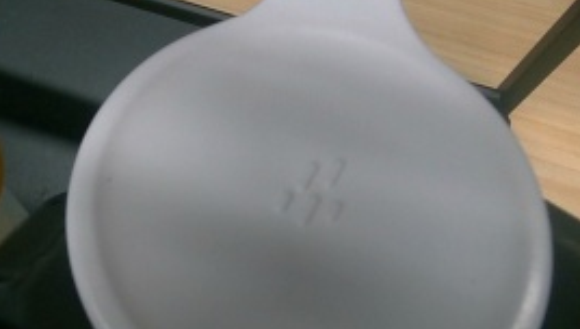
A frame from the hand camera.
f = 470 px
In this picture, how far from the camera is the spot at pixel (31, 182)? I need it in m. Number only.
0.199

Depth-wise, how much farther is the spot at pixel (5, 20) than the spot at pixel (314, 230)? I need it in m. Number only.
0.169

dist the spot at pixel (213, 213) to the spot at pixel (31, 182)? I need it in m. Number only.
0.168

